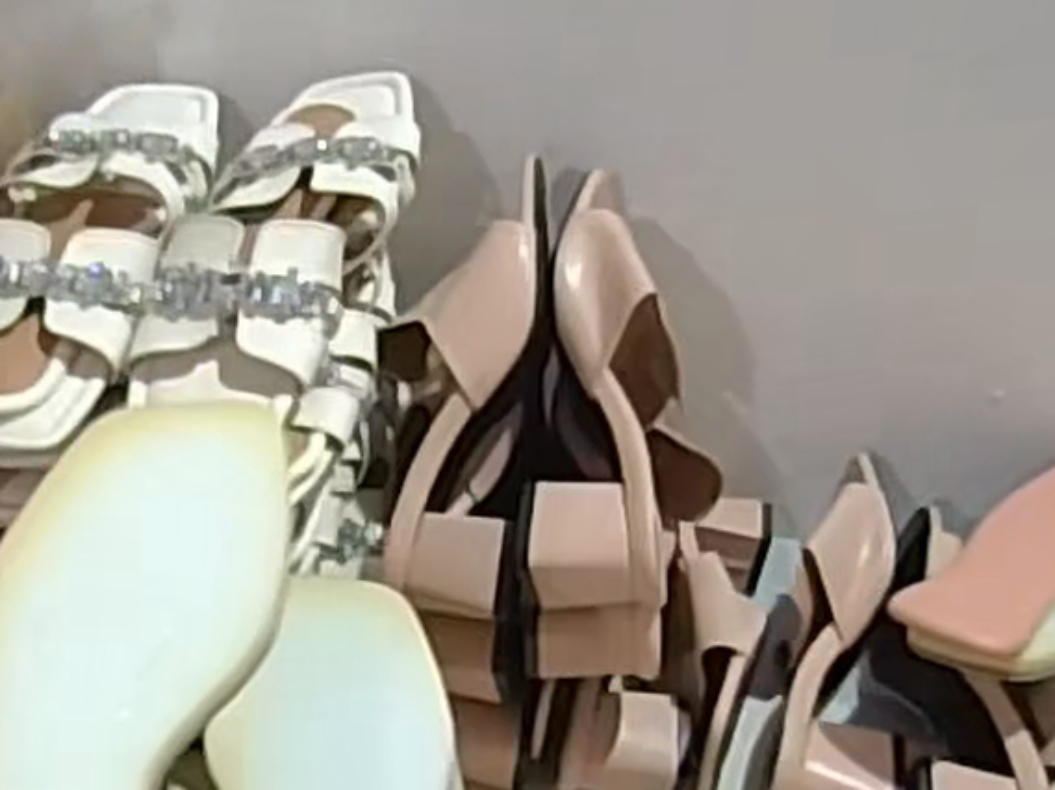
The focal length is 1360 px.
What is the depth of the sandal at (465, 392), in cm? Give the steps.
Opposite edges: (530, 158), (456, 617)
Real span: about 23.4 cm
Span in pixels = sqrt((530 - 456)^2 + (617 - 158)^2) = 465 px
Distance from the camera = focal length * real span / span in pixels = 1360 * 23.4 / 465 = 68.4 cm
